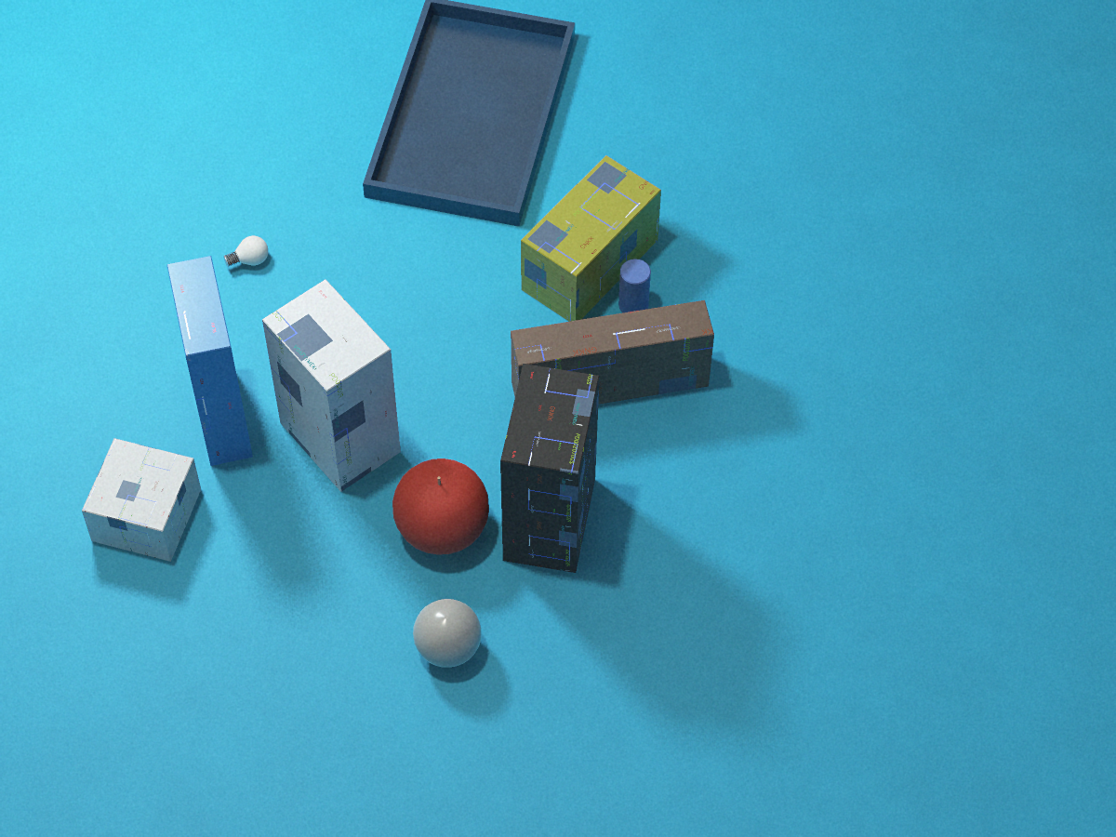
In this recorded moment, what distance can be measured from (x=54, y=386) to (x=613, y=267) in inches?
20.27

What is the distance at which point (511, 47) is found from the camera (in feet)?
7.639

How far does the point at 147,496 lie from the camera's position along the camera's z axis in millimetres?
1997

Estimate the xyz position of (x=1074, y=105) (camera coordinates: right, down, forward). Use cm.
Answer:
(50.3, -30.5, 229.9)

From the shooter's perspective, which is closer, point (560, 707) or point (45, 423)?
point (560, 707)

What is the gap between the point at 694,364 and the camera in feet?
6.843

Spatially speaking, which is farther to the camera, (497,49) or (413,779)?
(497,49)

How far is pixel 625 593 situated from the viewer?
6.599 feet

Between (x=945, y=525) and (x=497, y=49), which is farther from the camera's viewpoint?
(x=497, y=49)

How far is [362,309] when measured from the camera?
216.5cm

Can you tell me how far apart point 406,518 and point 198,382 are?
0.207 metres

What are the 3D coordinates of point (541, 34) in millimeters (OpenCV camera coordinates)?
(-16, -380, 2337)

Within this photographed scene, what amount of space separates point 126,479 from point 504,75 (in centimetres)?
58.4

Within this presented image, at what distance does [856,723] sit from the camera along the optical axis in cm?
194.9

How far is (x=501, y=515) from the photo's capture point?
1.960m

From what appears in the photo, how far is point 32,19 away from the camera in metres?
2.347

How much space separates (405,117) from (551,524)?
0.518 m
